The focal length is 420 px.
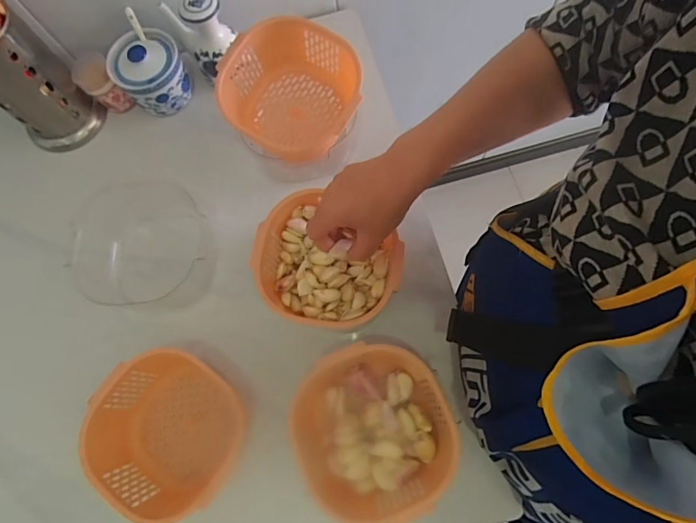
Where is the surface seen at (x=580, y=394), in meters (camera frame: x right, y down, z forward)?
(0.136, 0.078, 0.247)

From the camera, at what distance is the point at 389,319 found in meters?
0.510

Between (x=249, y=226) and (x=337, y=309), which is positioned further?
(x=249, y=226)

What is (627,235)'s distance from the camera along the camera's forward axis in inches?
8.42

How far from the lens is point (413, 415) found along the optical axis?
0.451 metres

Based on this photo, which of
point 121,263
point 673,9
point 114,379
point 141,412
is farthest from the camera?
point 121,263

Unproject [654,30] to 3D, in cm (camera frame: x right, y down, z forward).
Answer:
(19.1, -14.4, 26.5)

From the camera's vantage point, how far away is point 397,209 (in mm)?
376

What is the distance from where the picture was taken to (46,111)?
0.549 meters

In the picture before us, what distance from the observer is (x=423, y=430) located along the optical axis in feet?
1.447

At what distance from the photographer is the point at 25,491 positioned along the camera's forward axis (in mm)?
470

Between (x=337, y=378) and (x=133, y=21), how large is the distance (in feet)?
1.757

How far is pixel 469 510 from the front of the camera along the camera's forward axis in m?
0.452

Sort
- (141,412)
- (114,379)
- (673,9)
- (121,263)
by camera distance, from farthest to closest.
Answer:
1. (121,263)
2. (141,412)
3. (114,379)
4. (673,9)

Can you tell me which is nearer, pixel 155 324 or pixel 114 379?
pixel 114 379

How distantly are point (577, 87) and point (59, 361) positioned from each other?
63.8 centimetres

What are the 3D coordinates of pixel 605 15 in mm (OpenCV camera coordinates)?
(185, -177, 305)

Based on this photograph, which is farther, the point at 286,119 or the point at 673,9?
the point at 286,119

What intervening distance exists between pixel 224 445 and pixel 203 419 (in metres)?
0.039

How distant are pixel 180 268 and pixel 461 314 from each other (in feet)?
1.210

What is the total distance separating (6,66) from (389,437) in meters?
0.602

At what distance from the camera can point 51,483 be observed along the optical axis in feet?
1.555

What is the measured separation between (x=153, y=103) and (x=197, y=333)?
32.5cm
